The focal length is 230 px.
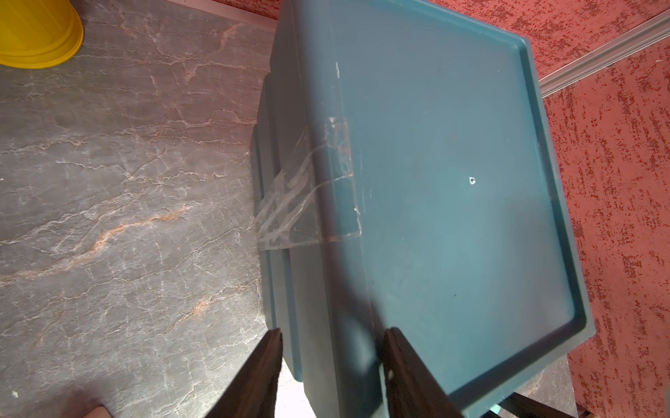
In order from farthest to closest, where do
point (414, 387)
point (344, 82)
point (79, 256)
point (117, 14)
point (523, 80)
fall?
1. point (117, 14)
2. point (79, 256)
3. point (523, 80)
4. point (344, 82)
5. point (414, 387)

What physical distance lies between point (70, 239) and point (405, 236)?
0.308 metres

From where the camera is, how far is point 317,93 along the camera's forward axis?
3.89 inches

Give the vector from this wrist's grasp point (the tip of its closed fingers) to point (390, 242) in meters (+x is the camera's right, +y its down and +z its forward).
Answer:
(0.026, -0.035, 0.010)

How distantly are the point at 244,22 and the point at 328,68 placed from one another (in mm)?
320

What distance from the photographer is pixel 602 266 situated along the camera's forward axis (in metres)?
0.518

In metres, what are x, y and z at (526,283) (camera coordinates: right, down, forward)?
(0.117, 0.043, 0.141)

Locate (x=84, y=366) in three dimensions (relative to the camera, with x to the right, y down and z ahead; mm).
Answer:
(-229, 139, 216)

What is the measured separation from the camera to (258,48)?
1.086 ft

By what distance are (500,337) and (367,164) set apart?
113 mm

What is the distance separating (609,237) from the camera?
508 millimetres

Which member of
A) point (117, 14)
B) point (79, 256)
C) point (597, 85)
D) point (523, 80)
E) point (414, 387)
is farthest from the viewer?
point (597, 85)

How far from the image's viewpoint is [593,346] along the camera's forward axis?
53.3cm

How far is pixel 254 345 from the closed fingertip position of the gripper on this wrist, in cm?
22.6

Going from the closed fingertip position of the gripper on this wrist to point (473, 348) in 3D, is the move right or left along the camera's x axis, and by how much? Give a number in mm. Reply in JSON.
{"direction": "right", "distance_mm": 70}

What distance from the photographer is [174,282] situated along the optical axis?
9.94 inches

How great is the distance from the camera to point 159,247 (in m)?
0.252

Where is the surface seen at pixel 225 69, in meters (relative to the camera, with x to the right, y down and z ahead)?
(-0.140, -0.169, 0.307)

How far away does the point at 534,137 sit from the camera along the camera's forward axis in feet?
0.552

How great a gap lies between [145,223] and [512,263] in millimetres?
326

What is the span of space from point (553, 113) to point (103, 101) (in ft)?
2.895

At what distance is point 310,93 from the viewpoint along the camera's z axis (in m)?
0.099

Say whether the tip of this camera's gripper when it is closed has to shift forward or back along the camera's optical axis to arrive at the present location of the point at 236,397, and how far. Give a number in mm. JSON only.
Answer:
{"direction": "back", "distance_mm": 33}

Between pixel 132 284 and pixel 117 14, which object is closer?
pixel 132 284

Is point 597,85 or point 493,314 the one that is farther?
point 597,85

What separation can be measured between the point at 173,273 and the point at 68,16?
261 mm

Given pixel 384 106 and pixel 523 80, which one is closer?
pixel 384 106
